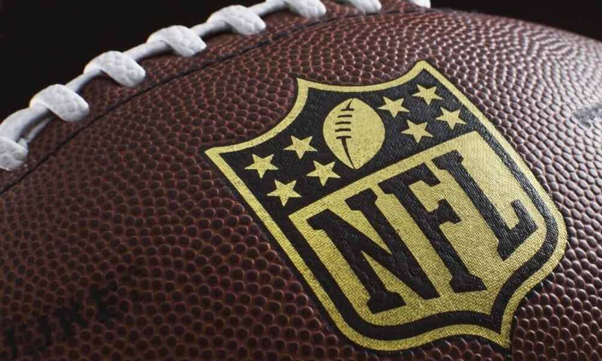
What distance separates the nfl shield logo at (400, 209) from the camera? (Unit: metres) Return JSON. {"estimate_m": 0.241}
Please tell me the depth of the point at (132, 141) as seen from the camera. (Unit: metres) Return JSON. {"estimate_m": 0.250}
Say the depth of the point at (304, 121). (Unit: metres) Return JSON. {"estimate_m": 0.249}
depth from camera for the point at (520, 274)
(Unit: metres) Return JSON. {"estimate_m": 0.242}
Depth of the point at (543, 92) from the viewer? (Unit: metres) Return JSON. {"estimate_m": 0.267}
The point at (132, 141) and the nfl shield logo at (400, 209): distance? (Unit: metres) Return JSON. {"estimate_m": 0.055}
